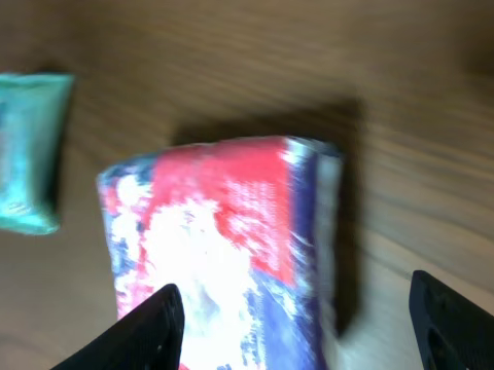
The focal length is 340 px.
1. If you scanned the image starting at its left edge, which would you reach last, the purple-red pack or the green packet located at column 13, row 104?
the purple-red pack
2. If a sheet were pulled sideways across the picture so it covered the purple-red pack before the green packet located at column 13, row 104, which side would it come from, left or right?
right
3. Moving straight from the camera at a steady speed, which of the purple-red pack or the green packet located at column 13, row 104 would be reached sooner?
the purple-red pack
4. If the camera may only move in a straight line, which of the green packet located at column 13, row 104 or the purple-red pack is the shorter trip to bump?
the purple-red pack
